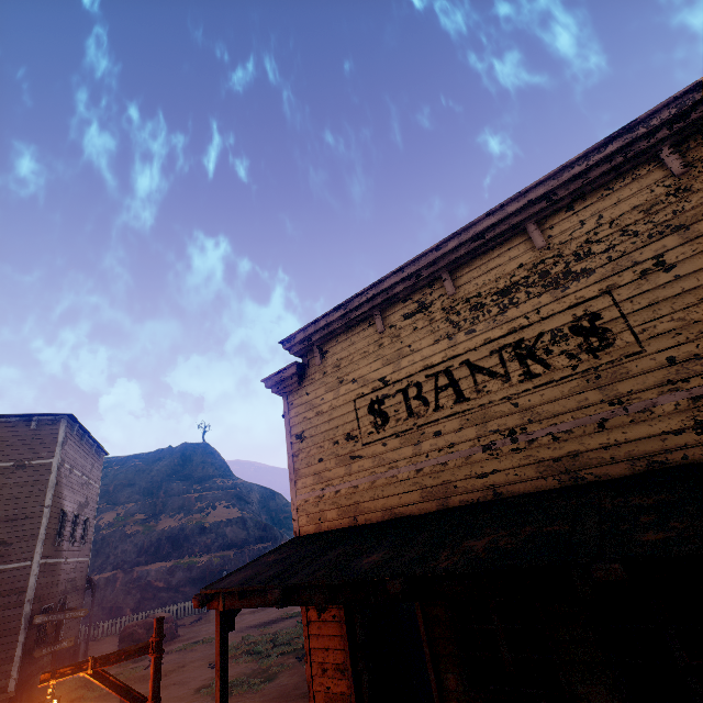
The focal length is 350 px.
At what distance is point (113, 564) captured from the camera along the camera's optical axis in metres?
33.1

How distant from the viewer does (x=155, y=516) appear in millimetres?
41156

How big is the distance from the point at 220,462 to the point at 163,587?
31.3 metres

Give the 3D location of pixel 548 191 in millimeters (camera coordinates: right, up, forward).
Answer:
(3311, 2684, 5902)

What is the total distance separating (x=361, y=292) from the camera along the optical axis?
791 centimetres

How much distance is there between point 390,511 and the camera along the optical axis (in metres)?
6.55

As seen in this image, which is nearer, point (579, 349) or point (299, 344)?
point (579, 349)

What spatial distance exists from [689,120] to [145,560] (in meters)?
43.9

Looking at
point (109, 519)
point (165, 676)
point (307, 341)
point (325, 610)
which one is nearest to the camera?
point (325, 610)

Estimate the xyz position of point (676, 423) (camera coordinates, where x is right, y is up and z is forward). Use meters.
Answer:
(4.07, -0.90, 4.41)

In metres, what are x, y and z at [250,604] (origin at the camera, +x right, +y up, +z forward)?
(-1.53, -3.87, 5.37)

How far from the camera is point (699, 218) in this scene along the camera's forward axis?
477 cm

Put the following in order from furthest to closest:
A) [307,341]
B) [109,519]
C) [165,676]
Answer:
1. [109,519]
2. [165,676]
3. [307,341]

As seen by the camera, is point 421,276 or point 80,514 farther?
point 80,514

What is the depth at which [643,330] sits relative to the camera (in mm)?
4859

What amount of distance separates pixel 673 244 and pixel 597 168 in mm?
1676

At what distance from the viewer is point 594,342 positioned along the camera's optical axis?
5184mm

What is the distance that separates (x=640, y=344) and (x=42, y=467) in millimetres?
21376

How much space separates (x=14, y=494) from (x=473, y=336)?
19.6 metres

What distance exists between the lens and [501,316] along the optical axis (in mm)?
6152

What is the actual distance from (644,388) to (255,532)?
134 feet

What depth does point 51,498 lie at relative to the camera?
15211 millimetres

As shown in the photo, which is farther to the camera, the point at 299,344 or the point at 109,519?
the point at 109,519
